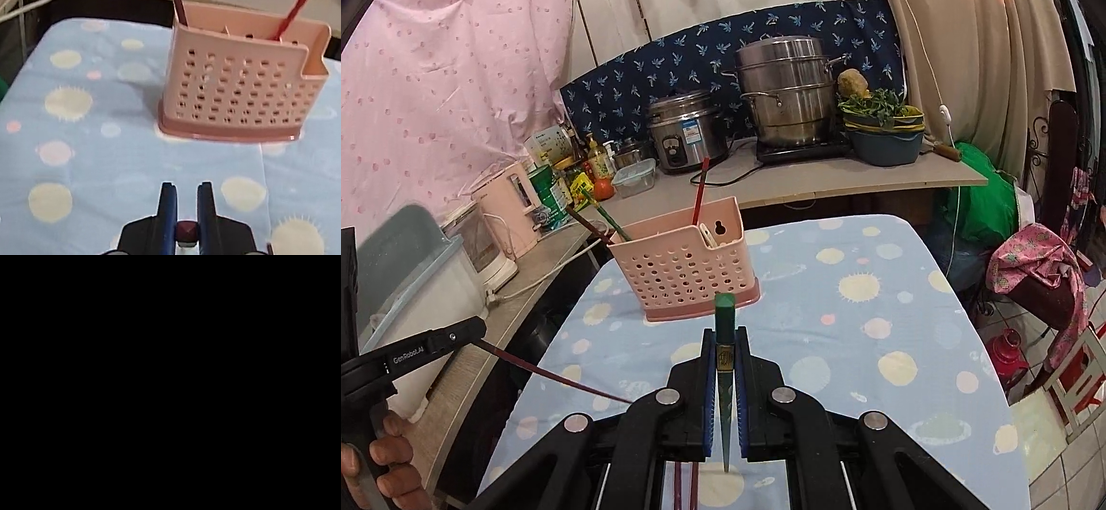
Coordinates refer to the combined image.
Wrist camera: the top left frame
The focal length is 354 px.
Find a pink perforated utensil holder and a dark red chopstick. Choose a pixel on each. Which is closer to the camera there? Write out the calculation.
Pink perforated utensil holder: pixel (237, 90), depth ≈ 37.3 cm
Dark red chopstick: pixel (186, 231), depth ≈ 11.3 cm
Compare the depths: 11.3 < 37.3
Answer: dark red chopstick
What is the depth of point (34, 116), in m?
0.393
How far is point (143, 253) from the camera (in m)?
0.081
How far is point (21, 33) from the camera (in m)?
0.652
